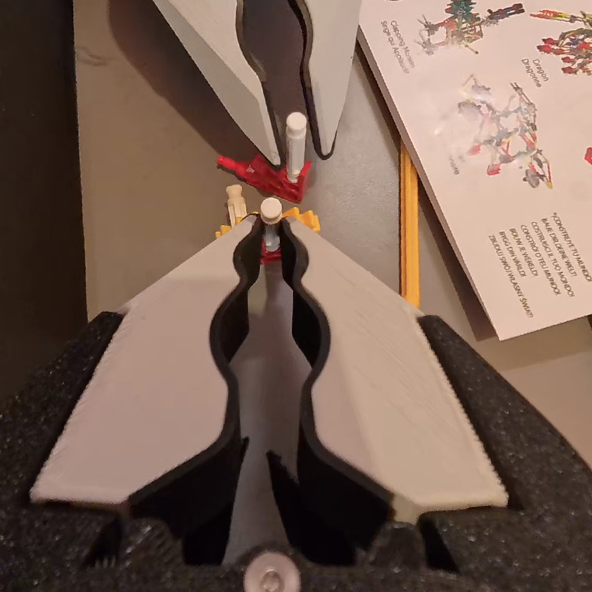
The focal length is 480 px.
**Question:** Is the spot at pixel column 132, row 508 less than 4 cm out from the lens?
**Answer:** No.

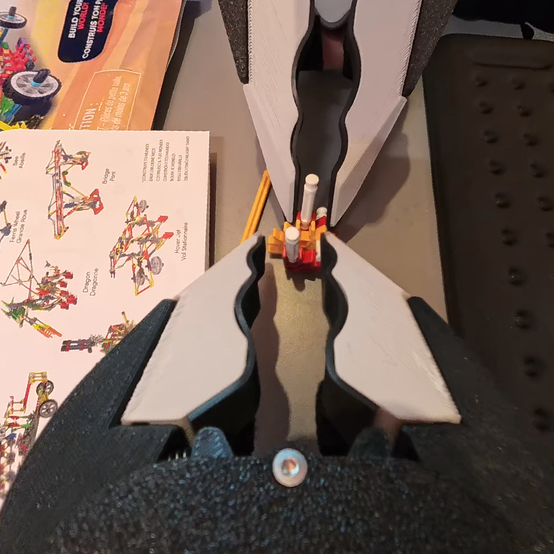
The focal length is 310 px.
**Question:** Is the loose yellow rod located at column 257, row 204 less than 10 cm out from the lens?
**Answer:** No.

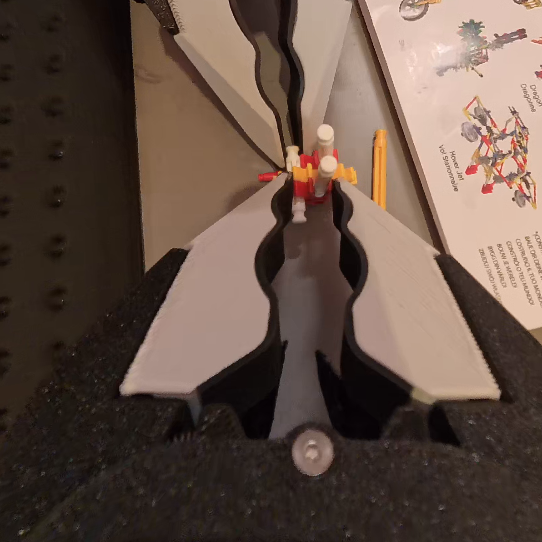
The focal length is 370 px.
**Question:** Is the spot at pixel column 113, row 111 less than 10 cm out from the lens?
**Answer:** No.

